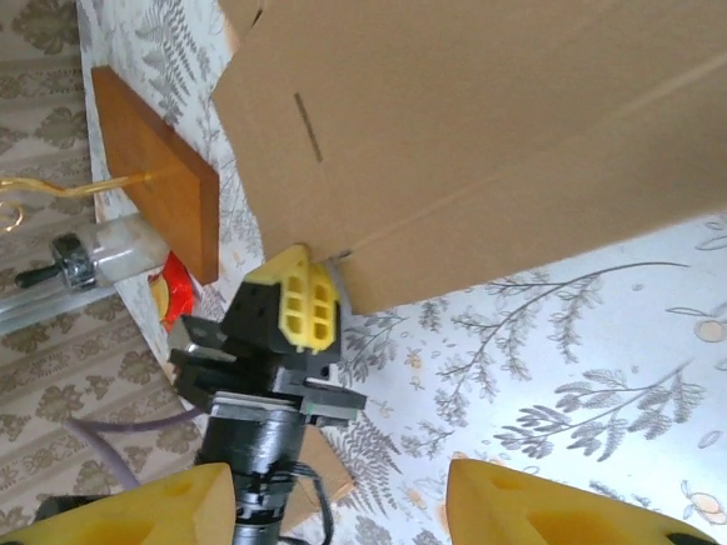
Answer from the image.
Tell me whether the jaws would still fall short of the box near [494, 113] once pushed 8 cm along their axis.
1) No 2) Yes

2

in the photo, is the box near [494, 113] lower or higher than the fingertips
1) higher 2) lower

1

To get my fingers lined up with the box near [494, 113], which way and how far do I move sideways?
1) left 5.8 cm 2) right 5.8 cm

2

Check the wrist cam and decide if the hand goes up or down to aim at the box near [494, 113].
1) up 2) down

1

